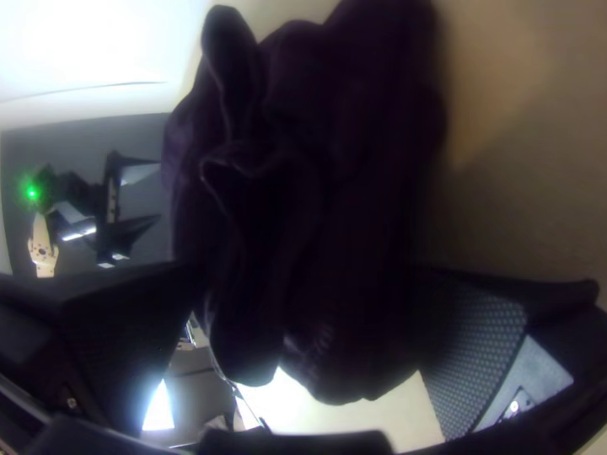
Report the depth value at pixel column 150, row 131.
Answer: about 161 centimeters
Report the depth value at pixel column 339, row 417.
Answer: about 19 centimeters
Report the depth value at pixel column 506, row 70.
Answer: about 6 centimeters
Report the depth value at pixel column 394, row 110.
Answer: about 9 centimeters
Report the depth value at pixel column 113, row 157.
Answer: about 33 centimeters
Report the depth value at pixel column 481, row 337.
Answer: about 5 centimeters
